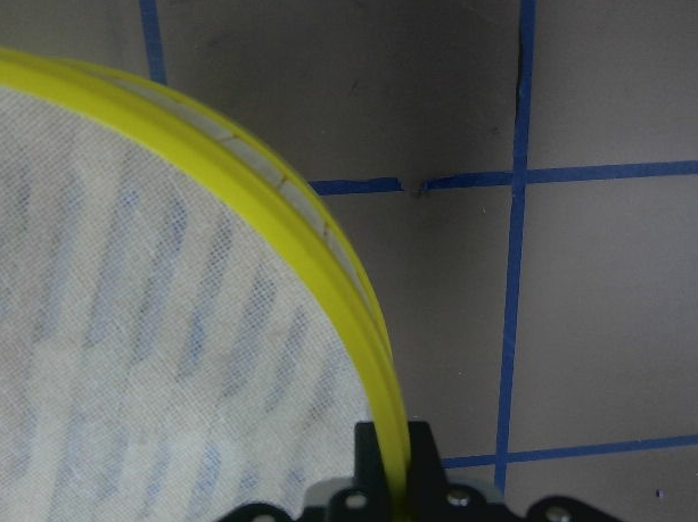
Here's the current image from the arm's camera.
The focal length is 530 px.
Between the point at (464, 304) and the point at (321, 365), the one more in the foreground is the point at (321, 365).
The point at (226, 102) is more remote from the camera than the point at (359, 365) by 8.5 in.
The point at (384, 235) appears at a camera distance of 14.8 in.
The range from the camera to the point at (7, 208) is 5.6 in.
